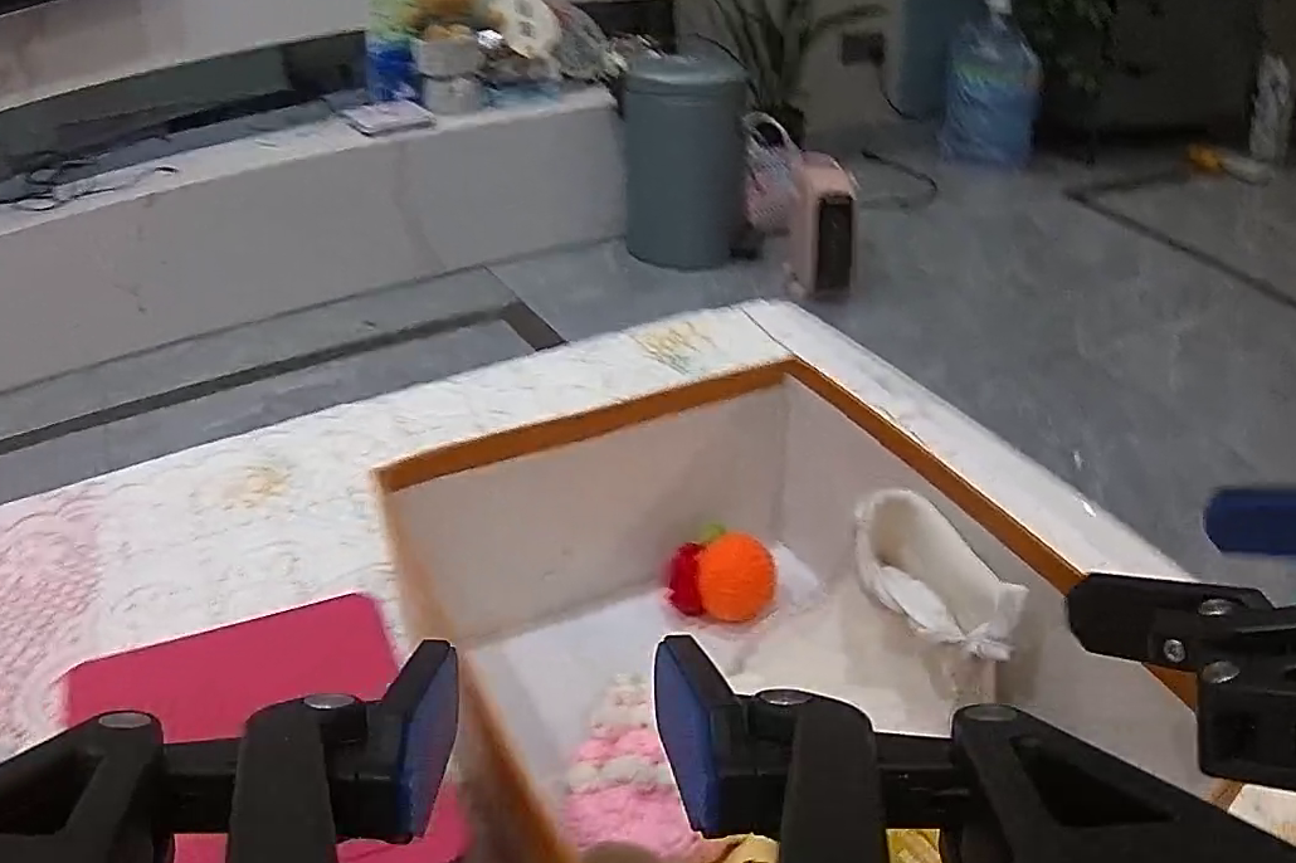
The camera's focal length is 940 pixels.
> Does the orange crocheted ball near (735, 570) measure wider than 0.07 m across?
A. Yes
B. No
B
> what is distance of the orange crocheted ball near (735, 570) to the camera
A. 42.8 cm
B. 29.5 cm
A
